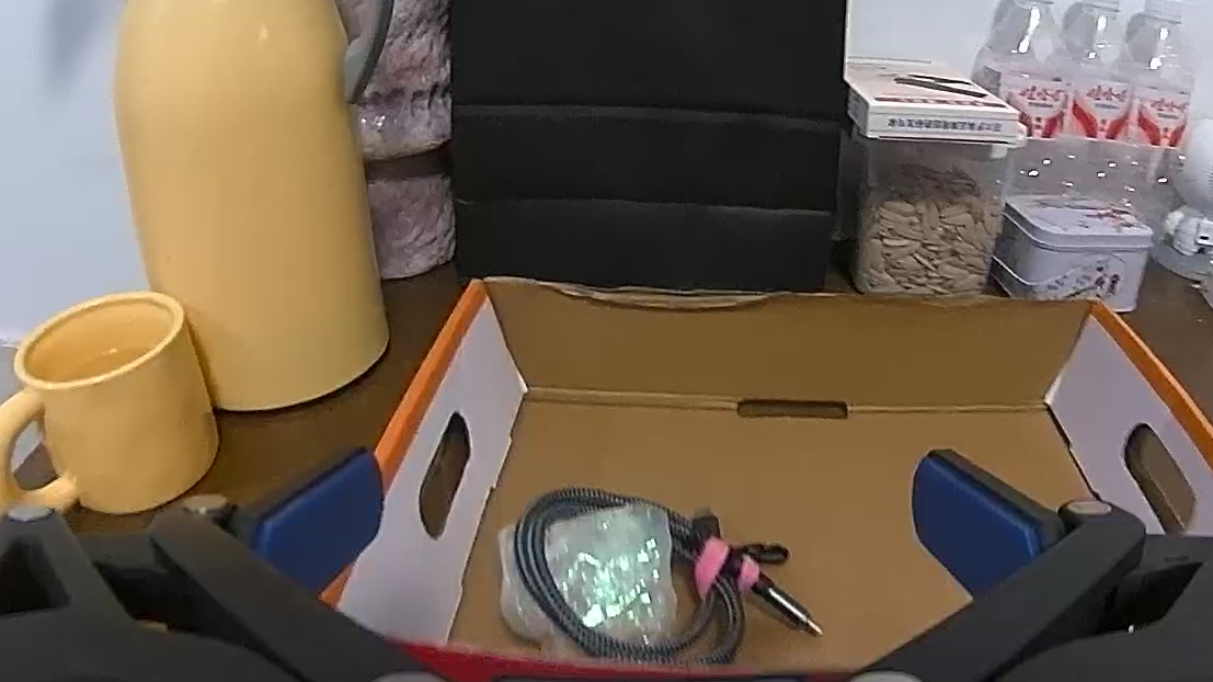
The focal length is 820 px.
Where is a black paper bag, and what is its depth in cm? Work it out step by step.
Pixel: (650, 43)
Edge pixels: (449, 38), (845, 49)
Size in the image = sqrt((845 - 449)^2 + (49 - 38)^2) = 396 px
Physical size ≈ 25.2 cm
Depth = focal length * physical size / size in the image = 820 * 25.2 / 396 = 52.2 cm
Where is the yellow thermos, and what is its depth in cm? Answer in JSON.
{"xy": [244, 152], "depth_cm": 36.5}
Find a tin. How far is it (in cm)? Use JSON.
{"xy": [1072, 251], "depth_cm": 51.5}
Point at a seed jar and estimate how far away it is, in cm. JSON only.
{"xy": [929, 207], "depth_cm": 52.4}
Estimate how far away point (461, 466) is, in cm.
33.5
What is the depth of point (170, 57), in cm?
34.0
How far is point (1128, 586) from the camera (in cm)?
8.0
